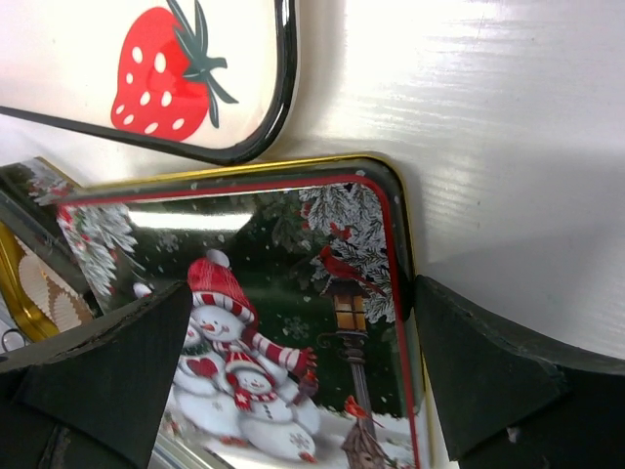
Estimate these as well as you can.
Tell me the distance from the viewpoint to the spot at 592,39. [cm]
~9.1 cm.

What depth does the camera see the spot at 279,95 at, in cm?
~13.3 cm.

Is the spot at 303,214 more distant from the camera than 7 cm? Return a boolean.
True

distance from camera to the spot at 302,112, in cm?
~14.7 cm.

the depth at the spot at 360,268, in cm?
~13.5 cm.

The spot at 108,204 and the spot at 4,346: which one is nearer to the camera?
The spot at 108,204.

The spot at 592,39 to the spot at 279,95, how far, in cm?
~8.9 cm.

